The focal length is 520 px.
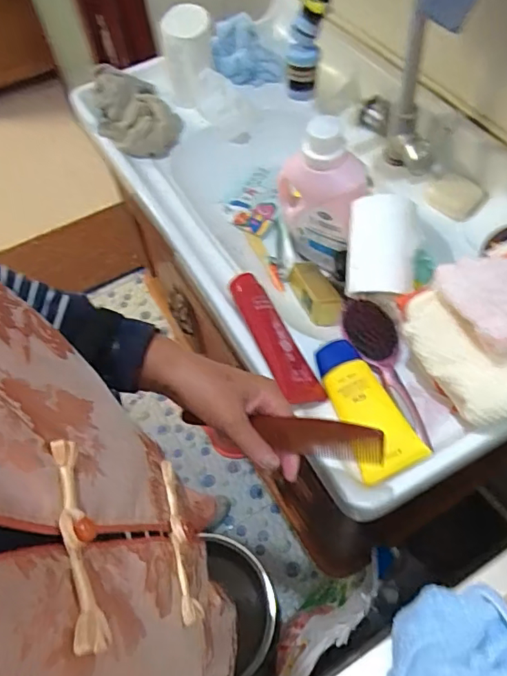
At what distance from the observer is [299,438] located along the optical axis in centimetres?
45.9

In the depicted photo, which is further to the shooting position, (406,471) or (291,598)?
(291,598)

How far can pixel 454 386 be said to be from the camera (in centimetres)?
54.7

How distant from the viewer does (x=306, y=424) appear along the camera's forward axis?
455 millimetres

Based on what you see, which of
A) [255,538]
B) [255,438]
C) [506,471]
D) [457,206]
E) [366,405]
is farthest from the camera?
[255,538]

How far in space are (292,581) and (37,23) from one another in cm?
208.1

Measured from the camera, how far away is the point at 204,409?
1.481 feet

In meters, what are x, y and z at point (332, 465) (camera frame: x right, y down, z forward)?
(0.082, 0.132, 0.538)

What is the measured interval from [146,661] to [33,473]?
9.2 centimetres

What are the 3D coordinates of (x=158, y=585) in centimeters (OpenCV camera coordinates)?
(-4.5, 11.7, 24.5)

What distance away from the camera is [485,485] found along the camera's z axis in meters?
1.17

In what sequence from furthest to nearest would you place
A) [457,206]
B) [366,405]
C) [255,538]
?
[255,538], [457,206], [366,405]

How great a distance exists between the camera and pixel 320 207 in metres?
0.76

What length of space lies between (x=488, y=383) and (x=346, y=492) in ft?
0.60

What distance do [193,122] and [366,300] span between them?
0.53 meters

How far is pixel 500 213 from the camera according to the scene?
745 millimetres

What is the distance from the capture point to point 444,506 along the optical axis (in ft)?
3.24

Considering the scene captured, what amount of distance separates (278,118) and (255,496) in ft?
2.95

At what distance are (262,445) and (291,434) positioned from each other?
0.090ft

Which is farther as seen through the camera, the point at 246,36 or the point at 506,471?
the point at 506,471

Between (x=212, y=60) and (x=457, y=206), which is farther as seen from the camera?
(x=212, y=60)

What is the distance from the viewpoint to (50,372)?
0.26m

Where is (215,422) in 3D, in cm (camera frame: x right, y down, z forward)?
(-3.2, 7.3, 45.3)
